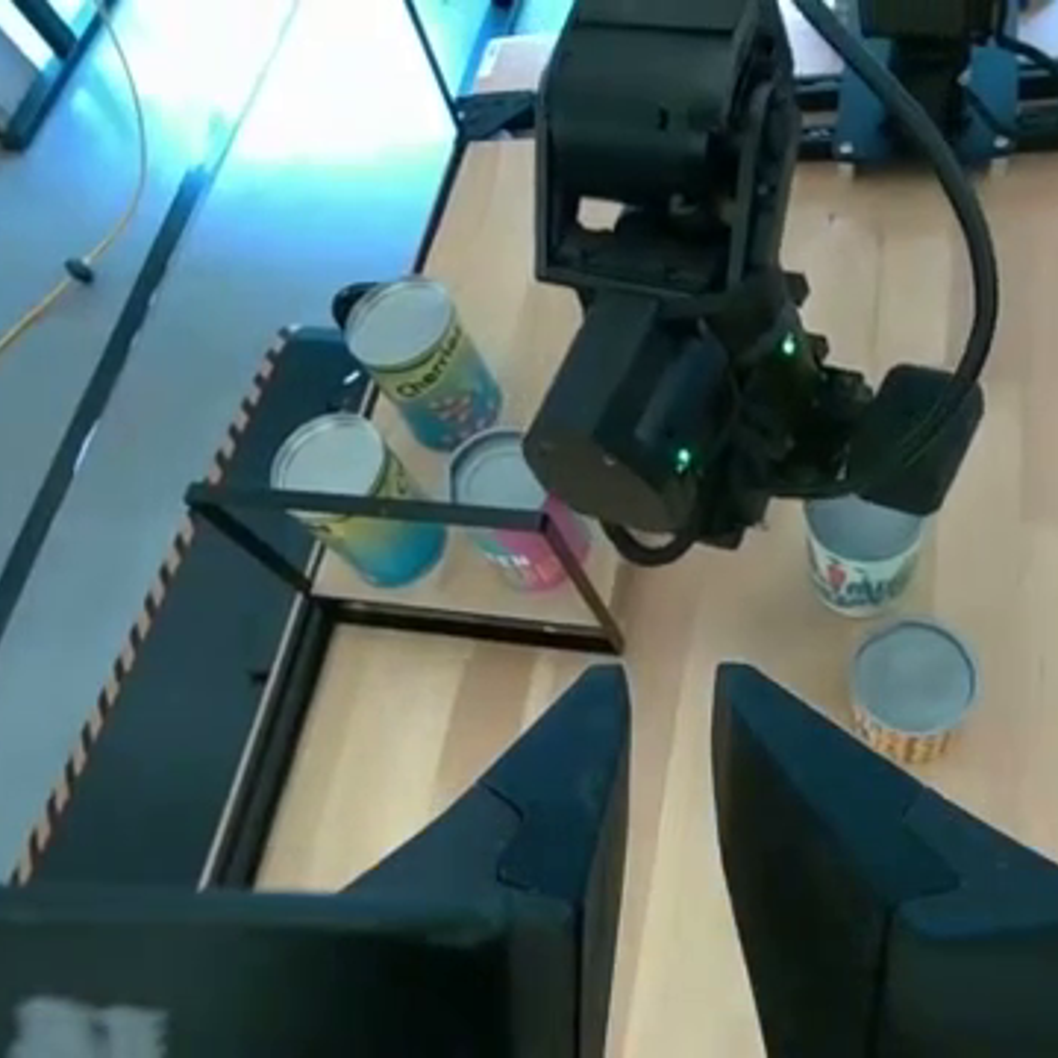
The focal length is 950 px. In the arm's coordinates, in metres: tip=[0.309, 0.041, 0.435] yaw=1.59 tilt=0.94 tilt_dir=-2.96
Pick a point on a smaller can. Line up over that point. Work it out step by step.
Smaller can: pixel (915, 671)
Going straight down, the gripper lands at: (782, 1044)
Error right in the picture ≈ 0.089 m
Error up in the picture ≈ 0.165 m
Picture right, in the arm's axes = (cos(yaw), sin(yaw)) = (cos(1.59), sin(1.59)) = (-0.019, 1.000)
Picture up, in the arm's axes = (-sin(yaw), cos(yaw)) = (-1.000, -0.019)
Move = error right × picture right + error up × picture up = 0.089 × (-0.019, 1.000) + 0.165 × (-1.000, -0.019) = (-0.167, 0.086) m
New position = tip + move = (0.309, 0.041) + (-0.167, 0.086) = (0.142, 0.127) m
Distance to move = √((-0.167)² + 0.086²) = 0.188 m
Already lined up (within 0.02 m)? 0.188 ≥ 0.02, so no
